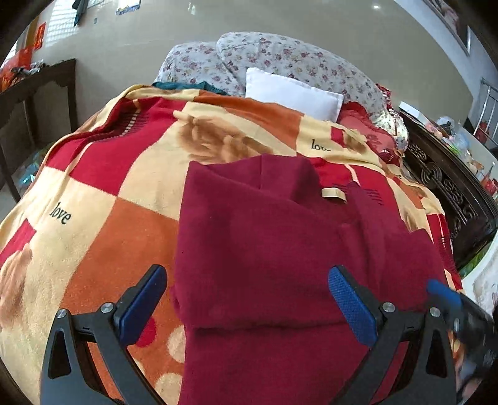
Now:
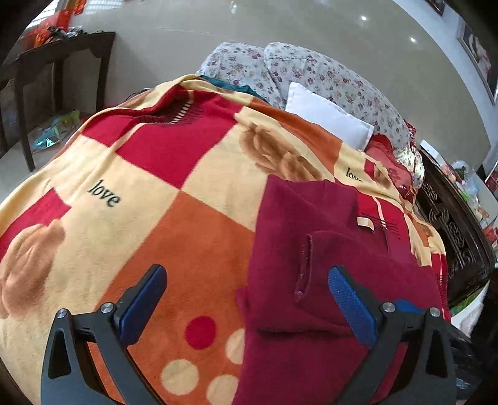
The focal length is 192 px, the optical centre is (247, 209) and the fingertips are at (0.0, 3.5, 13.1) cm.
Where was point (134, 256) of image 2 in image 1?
[81, 264]
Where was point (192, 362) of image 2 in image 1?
[139, 360]
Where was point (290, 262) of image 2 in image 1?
[218, 250]
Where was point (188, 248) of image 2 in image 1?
[125, 251]
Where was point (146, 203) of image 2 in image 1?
[91, 215]
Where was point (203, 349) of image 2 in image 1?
[146, 347]
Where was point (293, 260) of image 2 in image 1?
[221, 247]
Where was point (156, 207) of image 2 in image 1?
[98, 217]
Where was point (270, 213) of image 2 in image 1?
[191, 202]
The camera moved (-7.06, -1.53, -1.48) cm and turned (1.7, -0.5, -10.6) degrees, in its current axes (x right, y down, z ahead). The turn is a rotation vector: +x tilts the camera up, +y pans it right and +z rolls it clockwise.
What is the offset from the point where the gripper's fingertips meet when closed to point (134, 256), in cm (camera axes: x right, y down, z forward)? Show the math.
Same point in image 1: (81, 264)
Lens distortion: too large to triangulate
Depth by eye ≈ 14.8 cm
Right of the camera ≈ -10.3 cm
Down from the camera ≈ 4.2 cm
From the fingertips = (right, down, depth) - fingertips = (-10.3, 4.2, 14.8) - (0.0, 3.5, 13.1) = (-10.3, 0.7, 1.7) cm
Between the fingers? no
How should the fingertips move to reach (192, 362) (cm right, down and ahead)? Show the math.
Same point in image 1: (139, 360)
Lens distortion: too large to triangulate
Depth by eye ≈ 11.9 cm
Right of the camera ≈ -4.7 cm
Down from the camera ≈ 12.9 cm
From the fingertips = (right, down, depth) - fingertips = (-4.7, 12.9, 11.9) - (0.0, 3.5, 13.1) = (-4.7, 9.4, -1.2) cm
Between the fingers? no
